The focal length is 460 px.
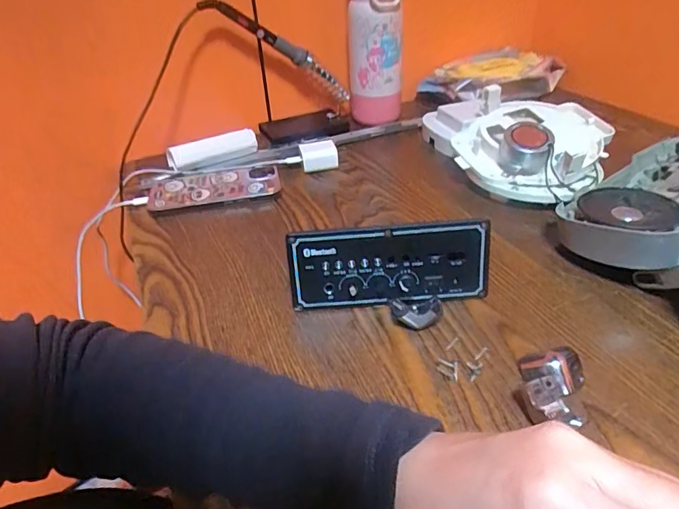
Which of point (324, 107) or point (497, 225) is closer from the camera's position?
point (497, 225)

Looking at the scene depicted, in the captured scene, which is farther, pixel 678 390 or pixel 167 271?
pixel 167 271

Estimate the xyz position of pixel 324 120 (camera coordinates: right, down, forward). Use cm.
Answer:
(-2.2, -18.9, 65.1)

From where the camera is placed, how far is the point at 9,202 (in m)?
0.60

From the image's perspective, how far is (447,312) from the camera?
0.35 m

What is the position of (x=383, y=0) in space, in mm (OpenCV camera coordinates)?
(48, -277, 505)

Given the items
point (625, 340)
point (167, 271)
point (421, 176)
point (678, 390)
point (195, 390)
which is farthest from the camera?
point (421, 176)

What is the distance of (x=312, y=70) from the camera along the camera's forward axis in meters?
0.58

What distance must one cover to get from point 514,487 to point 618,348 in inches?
8.78

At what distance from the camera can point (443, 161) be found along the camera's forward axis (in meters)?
0.55

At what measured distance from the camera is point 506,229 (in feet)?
1.48

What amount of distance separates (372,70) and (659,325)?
40.7cm

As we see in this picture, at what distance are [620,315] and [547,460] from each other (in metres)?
0.24

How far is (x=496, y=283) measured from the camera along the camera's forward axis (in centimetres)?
36.7

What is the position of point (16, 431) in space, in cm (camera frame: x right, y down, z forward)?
(-15.9, 8.8, 22.9)

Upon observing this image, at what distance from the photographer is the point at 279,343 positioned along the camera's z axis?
13.50 inches

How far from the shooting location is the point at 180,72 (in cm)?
48.1

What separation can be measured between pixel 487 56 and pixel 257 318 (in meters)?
0.51

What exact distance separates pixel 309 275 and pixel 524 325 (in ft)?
0.53

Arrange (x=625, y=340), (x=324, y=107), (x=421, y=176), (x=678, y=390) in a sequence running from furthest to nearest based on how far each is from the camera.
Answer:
1. (x=324, y=107)
2. (x=421, y=176)
3. (x=625, y=340)
4. (x=678, y=390)

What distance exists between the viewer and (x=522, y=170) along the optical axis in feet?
1.46

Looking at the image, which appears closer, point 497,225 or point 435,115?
point 497,225

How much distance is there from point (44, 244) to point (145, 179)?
240 mm
